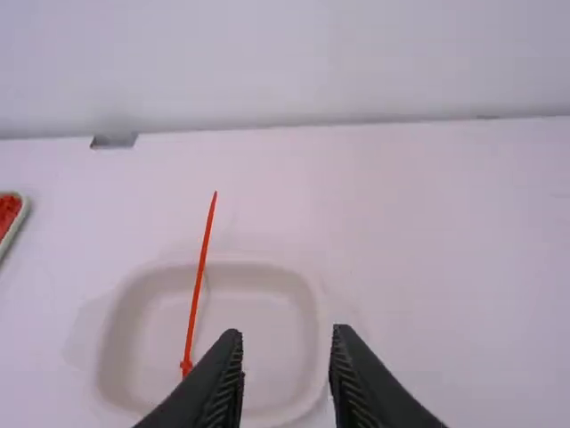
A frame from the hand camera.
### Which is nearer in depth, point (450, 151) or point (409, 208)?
It looks like point (409, 208) is nearer.

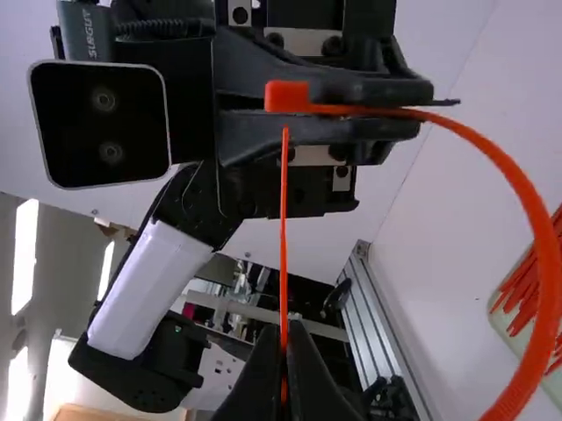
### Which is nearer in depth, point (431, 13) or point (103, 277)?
It looks like point (431, 13) is nearer.

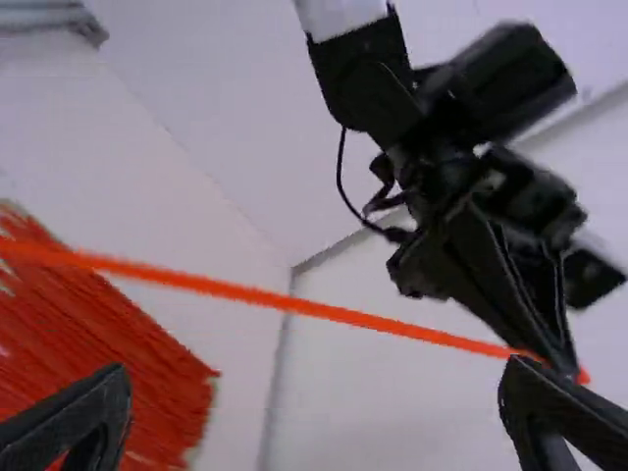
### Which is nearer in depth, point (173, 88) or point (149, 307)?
It looks like point (149, 307) is nearer.

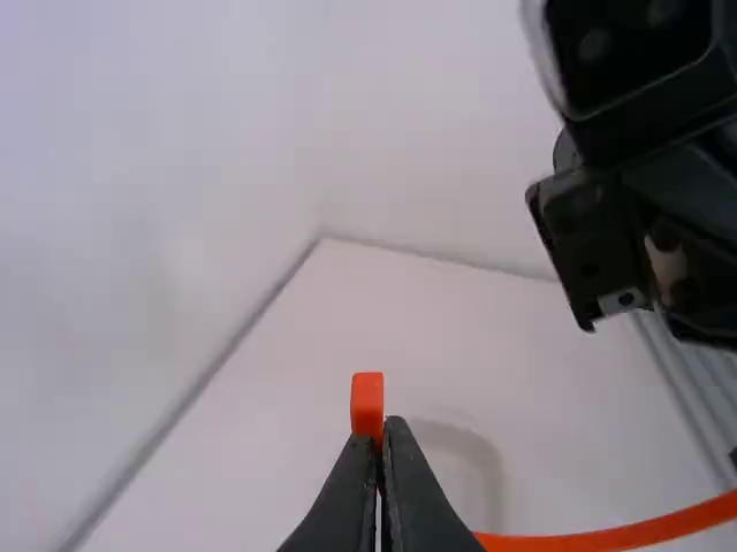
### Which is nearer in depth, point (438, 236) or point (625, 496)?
It looks like point (625, 496) is nearer.

